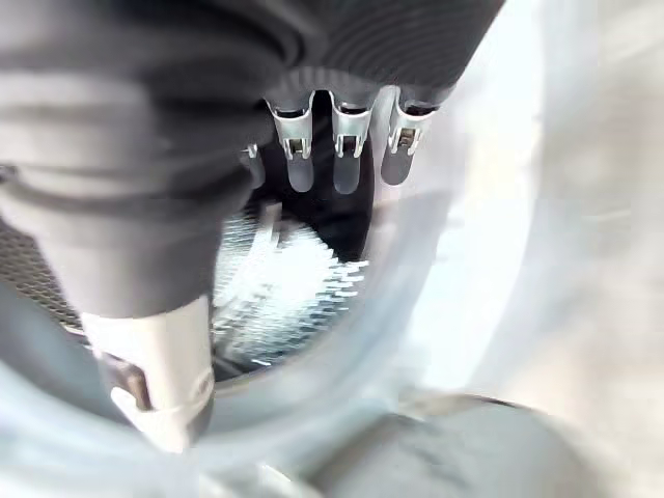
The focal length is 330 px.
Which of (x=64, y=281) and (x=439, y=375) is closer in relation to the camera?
(x=64, y=281)

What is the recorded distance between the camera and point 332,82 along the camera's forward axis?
0.069 metres

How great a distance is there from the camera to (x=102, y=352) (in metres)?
0.068

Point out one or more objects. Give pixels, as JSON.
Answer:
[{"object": "perforated drum", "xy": [279, 291]}]

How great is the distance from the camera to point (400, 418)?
0.242 metres

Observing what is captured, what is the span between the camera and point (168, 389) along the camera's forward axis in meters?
0.075

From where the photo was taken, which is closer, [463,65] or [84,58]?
[84,58]

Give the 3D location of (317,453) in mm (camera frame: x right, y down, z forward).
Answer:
(2, 127, 220)

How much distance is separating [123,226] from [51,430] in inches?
5.92

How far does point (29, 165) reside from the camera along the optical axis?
0.158 feet

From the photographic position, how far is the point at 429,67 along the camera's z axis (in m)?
0.069

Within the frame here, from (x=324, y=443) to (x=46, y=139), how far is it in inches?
9.13

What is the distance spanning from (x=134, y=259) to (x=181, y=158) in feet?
0.065

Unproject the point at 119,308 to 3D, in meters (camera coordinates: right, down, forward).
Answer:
(-0.037, 0.008, 0.062)

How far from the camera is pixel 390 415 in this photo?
24.2cm

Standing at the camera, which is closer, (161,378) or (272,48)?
(272,48)

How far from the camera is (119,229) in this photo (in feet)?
0.171

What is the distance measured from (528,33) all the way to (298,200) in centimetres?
19.6
